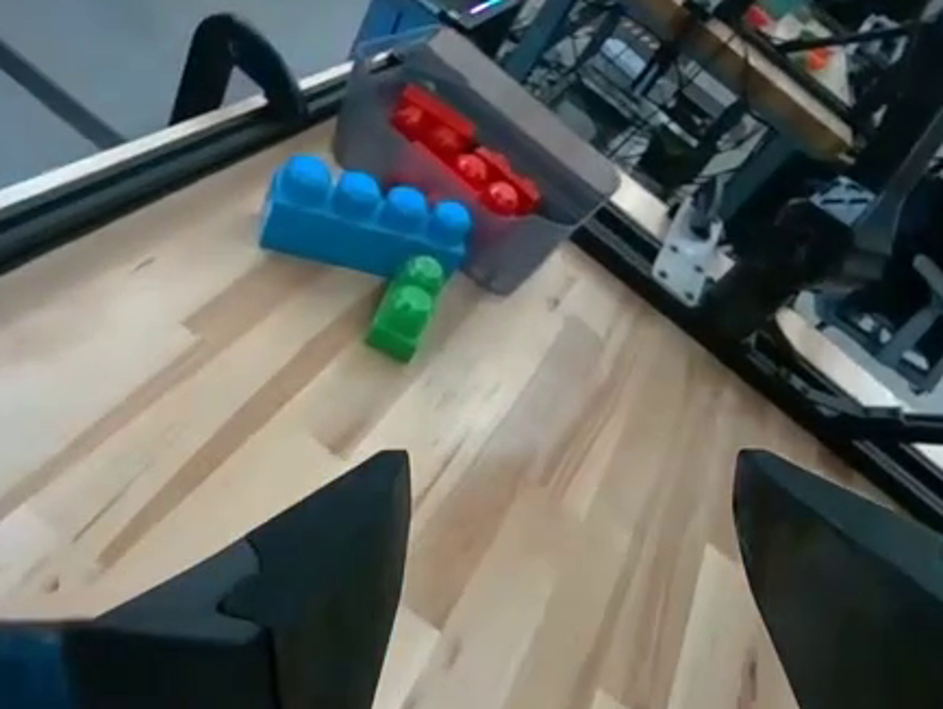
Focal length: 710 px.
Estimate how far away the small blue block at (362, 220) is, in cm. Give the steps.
Actual size ~ 12.6 cm
Opposite edges: (268, 197), (466, 247)
Size in pixels = sqrt((466 - 268)**2 + (247 - 197)**2) = 204 px
Depth = focal length * actual size / size in pixels = 710 * 12.6 / 204 = 43.9 cm
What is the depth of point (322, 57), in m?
2.222
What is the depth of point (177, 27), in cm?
193.2
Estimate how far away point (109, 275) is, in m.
0.368
